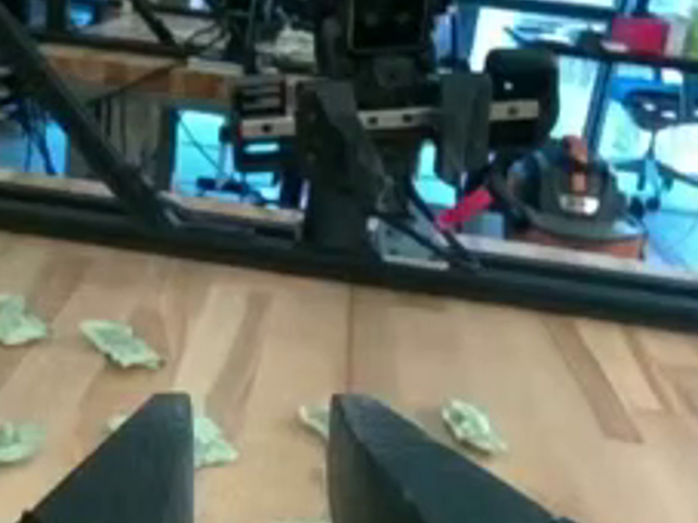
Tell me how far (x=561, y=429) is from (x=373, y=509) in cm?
50.6

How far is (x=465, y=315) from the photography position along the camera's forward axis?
0.744 m

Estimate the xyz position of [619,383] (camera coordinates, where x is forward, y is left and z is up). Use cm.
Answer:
(66.8, -16.7, -7.7)

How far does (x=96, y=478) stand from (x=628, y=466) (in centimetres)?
50.7

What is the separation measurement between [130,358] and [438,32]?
0.849ft

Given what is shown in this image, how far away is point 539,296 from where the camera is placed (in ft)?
2.562

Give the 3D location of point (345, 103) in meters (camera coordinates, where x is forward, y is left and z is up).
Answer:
(0.583, 0.004, 0.090)

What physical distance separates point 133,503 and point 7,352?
509 mm

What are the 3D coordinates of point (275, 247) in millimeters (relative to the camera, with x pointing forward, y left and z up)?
(768, 59, 10)

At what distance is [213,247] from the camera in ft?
2.523

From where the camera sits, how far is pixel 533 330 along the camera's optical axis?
2.397 ft

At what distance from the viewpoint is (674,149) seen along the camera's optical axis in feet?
15.262

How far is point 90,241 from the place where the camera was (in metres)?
0.765

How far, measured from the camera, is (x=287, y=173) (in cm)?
60.0

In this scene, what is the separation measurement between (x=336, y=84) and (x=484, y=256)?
0.281 meters

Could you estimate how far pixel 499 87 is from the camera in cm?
58.7

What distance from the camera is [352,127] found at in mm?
584
